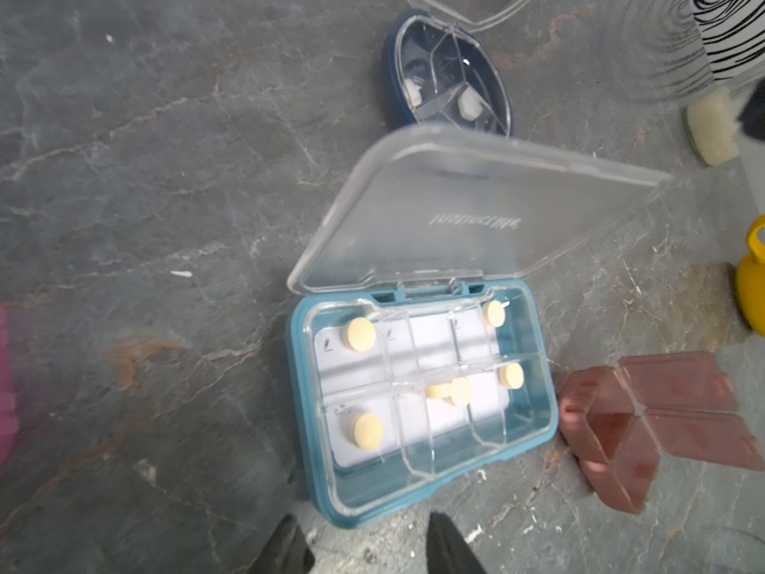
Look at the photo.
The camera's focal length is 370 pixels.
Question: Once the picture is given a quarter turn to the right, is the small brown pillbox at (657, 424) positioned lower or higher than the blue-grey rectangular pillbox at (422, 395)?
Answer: Lower

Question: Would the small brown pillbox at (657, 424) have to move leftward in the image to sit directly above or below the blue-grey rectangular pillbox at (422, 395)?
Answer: Yes

